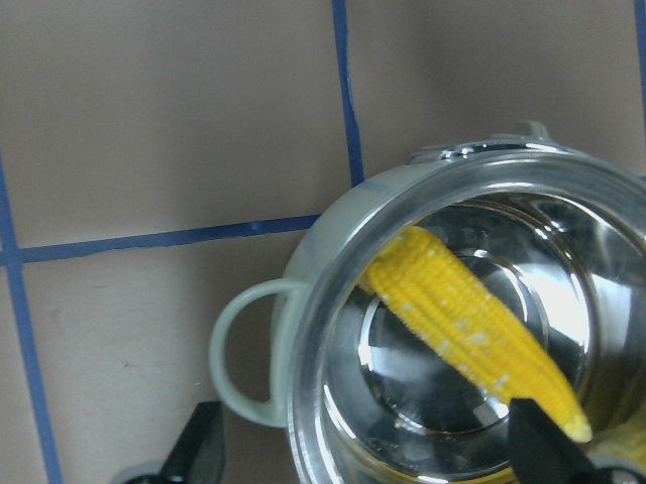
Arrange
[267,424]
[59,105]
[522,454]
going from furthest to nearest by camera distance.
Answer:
[59,105], [267,424], [522,454]

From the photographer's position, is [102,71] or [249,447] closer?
[102,71]

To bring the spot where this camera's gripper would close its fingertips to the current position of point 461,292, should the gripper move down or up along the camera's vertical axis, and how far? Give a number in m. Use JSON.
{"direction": "up", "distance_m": 0.030}

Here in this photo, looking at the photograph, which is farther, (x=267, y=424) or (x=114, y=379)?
(x=114, y=379)

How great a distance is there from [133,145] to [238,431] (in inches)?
8.53

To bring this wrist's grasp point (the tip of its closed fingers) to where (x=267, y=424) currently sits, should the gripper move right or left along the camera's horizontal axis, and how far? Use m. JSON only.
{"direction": "left", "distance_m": 0.040}

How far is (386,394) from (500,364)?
0.08 m

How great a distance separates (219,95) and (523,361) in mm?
260

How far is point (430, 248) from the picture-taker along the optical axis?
0.25 metres

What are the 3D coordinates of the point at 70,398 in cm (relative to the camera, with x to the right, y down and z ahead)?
(-17.9, 10.9, 32.7)

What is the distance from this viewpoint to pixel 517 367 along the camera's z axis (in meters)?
0.27

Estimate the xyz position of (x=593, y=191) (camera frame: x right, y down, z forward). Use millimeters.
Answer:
(132, -26, 232)

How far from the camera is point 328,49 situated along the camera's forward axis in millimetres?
331

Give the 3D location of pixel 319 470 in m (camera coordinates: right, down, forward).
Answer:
(-0.003, 0.108, 0.222)

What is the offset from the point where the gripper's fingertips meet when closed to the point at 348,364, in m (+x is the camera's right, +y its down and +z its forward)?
(0.003, 0.021, 0.144)

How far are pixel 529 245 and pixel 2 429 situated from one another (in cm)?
38.1

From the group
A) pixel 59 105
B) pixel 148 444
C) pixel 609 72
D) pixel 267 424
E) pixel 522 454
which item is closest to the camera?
pixel 522 454

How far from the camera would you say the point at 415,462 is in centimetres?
31.0

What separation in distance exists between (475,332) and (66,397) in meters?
0.28

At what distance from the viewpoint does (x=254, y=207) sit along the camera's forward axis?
0.33 metres

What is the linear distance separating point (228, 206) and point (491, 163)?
0.18m

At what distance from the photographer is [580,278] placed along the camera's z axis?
1.006 ft

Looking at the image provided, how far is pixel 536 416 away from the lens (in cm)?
13.1

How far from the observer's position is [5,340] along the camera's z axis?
0.32 metres

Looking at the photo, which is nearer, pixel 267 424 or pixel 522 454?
pixel 522 454

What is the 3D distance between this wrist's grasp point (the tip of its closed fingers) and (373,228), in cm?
8.4

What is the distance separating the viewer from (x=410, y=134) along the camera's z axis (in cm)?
34.3
